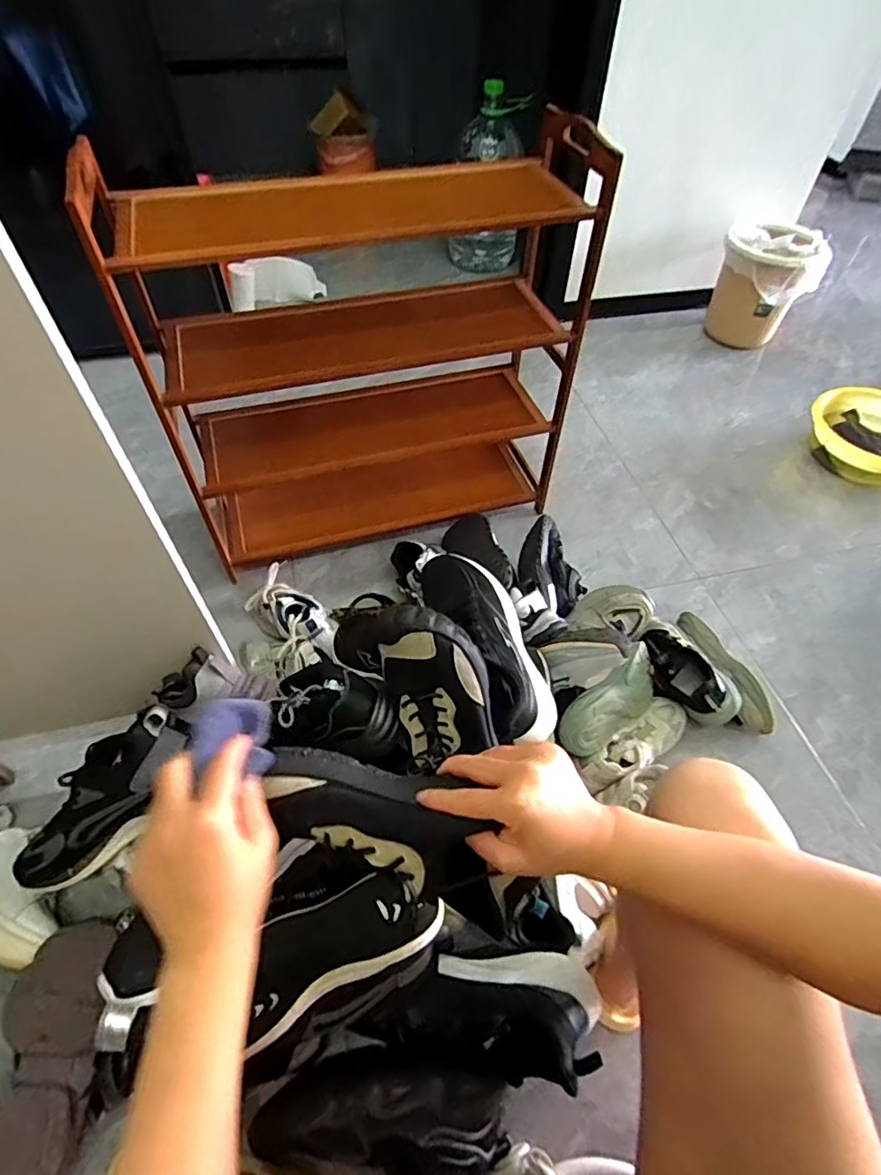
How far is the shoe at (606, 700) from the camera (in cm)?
85.8
